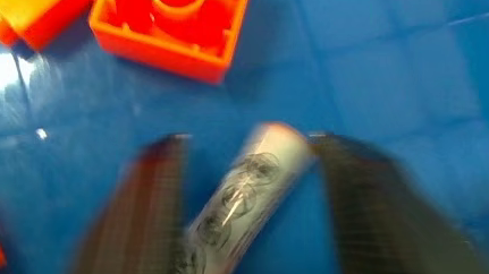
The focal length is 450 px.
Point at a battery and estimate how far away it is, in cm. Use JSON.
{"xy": [235, 211], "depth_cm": 10.7}
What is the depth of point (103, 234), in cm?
6.9
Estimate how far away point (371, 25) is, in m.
0.131
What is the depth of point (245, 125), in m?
0.122
